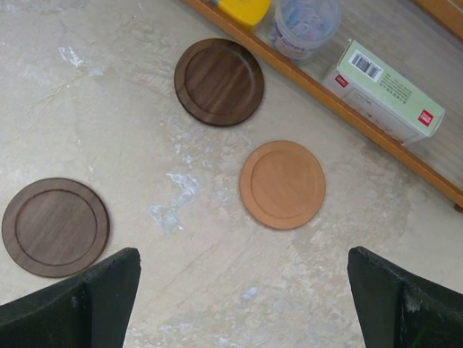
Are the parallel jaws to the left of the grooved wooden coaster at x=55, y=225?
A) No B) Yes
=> A
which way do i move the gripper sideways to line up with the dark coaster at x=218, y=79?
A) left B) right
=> A
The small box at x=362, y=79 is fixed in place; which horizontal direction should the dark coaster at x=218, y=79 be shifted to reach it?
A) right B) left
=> A
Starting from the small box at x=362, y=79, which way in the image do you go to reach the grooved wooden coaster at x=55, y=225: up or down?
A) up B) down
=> B
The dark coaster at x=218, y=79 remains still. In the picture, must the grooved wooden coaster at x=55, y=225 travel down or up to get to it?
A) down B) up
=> B
